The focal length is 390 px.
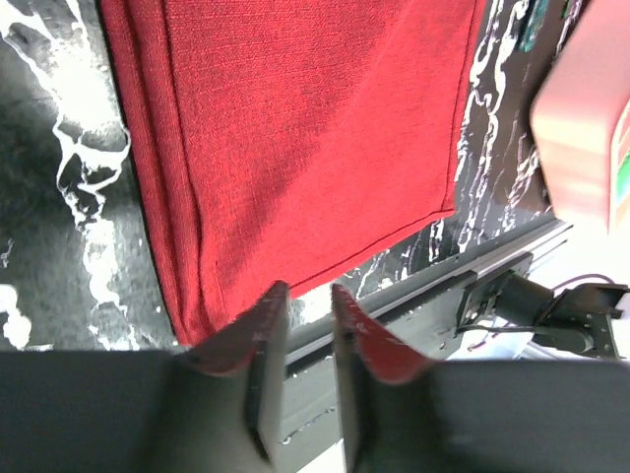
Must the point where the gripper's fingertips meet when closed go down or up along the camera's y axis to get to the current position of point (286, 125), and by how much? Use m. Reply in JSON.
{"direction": "up", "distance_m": 0.077}

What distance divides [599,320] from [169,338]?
43.1 centimetres

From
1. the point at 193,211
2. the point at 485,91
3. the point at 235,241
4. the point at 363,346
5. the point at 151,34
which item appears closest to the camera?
the point at 363,346

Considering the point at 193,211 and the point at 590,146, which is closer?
the point at 193,211

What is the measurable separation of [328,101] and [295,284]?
113mm

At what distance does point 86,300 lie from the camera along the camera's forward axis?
0.167 m

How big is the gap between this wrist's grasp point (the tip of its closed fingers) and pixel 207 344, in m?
0.069

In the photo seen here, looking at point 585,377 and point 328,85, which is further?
point 328,85

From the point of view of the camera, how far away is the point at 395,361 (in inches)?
2.92

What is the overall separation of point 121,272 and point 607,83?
1.396 feet

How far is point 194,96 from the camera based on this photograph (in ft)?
0.510

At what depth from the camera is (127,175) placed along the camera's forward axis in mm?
159

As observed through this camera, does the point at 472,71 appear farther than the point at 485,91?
No

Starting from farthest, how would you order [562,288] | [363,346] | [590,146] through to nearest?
[562,288]
[590,146]
[363,346]

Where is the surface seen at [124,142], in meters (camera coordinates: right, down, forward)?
(-0.077, -0.039, 0.153)

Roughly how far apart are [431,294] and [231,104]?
0.311 m

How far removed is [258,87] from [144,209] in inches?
2.96

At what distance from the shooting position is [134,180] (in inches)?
6.37

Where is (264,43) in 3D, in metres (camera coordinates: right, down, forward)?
(-0.023, -0.086, 0.168)

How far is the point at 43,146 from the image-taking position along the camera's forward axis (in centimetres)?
13.6

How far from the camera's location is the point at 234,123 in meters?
0.174

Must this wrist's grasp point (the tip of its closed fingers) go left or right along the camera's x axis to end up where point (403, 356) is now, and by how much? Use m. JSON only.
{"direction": "right", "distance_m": 0.020}

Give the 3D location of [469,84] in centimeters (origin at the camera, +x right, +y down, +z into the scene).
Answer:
(12.1, -12.4, 30.3)

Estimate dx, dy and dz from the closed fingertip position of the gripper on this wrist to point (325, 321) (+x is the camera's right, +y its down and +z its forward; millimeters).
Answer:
(9, 43, 147)

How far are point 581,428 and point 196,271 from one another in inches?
7.00

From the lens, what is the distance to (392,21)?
0.211 meters

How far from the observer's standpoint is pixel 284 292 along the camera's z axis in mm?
129
